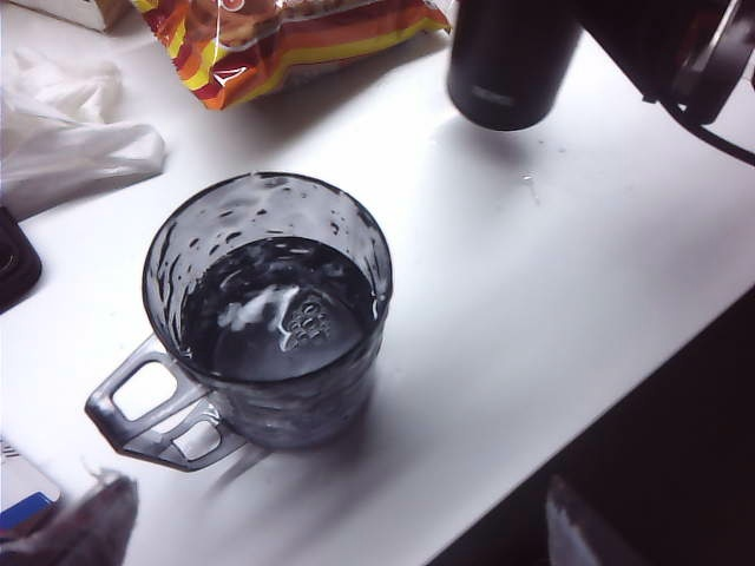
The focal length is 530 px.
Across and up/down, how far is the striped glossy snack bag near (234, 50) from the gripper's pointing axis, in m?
left by 0.070 m / up by 0.051 m
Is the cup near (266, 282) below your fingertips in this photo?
no
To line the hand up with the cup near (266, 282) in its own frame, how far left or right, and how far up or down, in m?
left by 0.042 m / down by 0.026 m
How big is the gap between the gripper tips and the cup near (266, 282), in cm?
13.6 cm
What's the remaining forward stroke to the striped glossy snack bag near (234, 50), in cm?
22.8 cm
